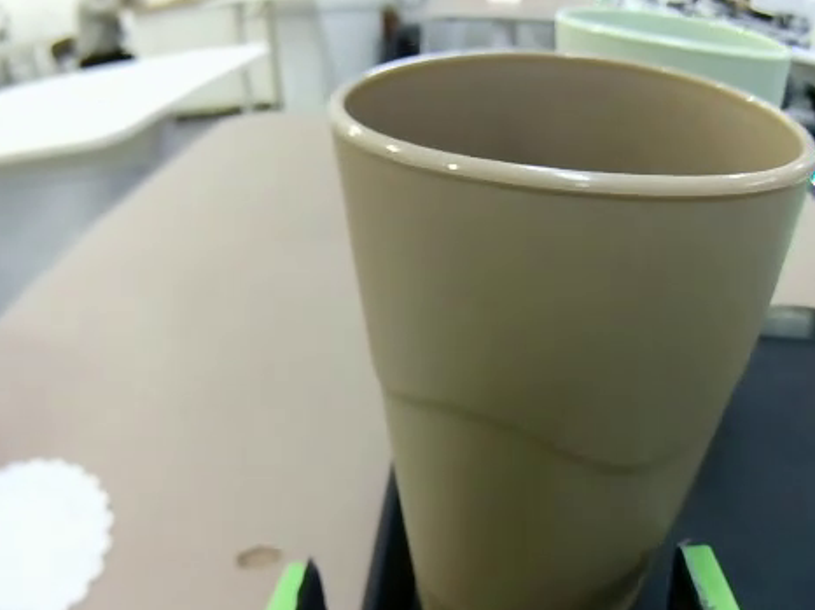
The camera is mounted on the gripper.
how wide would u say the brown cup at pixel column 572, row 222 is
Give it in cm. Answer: 6.7
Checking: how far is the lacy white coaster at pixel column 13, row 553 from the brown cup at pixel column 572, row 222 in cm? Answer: 25.0
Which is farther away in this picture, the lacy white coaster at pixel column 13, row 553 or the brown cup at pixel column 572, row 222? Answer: lacy white coaster
